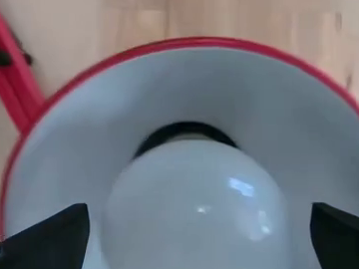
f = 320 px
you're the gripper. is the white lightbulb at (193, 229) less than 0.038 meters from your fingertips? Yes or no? Yes.
